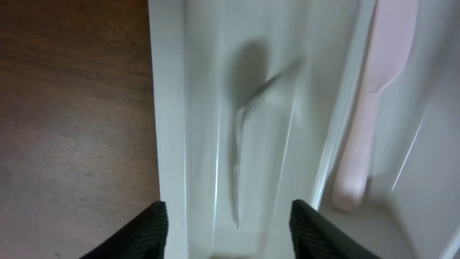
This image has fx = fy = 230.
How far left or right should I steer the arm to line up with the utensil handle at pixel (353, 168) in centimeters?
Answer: 9.1 cm right
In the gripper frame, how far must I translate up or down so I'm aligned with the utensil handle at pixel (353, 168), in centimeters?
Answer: 2.9 cm down
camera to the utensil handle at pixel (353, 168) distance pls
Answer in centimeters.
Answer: Approximately 17.1 cm
